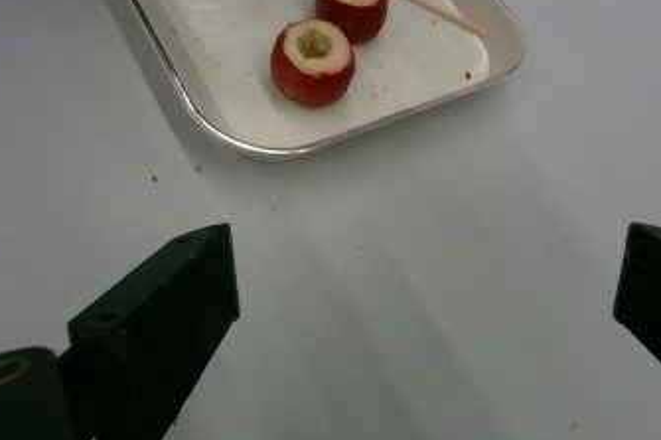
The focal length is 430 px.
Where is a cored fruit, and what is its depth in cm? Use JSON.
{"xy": [312, 56], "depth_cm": 15.6}
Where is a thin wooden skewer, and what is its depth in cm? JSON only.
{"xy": [468, 26], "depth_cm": 20.8}
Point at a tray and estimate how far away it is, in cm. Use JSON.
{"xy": [214, 18], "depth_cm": 16.6}
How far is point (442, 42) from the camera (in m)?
0.199
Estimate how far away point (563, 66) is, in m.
0.226
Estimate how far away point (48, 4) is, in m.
0.150
